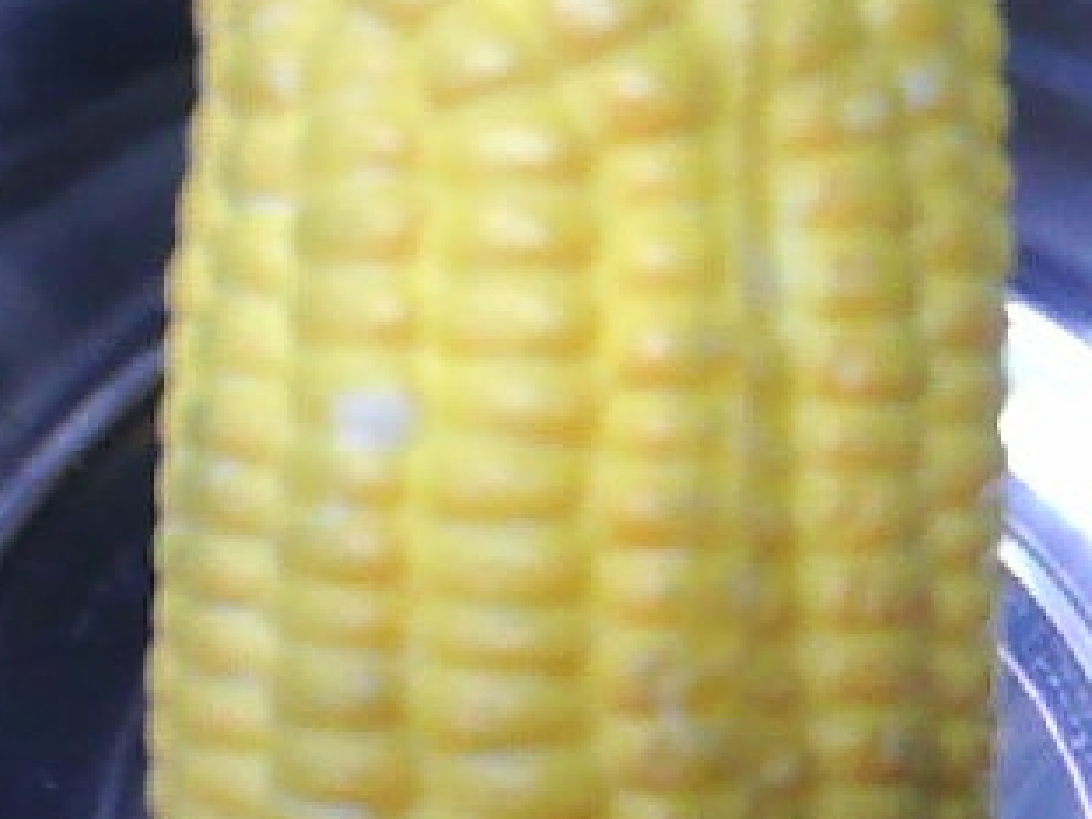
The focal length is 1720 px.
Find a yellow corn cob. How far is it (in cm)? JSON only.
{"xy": [579, 537], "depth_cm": 7.8}
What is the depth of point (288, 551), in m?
0.081
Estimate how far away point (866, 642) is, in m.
0.083
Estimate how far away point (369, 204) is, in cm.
8.0
